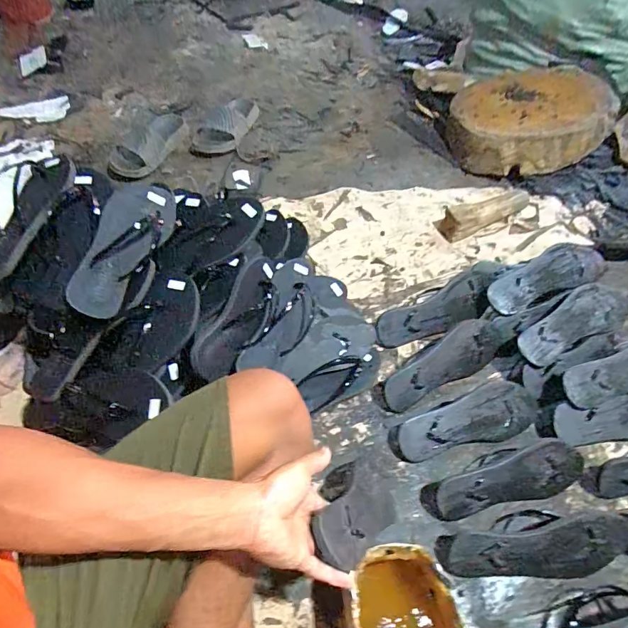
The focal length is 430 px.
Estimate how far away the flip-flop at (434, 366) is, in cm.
72.8
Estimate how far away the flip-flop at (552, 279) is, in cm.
77.9
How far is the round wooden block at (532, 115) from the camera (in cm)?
107.7
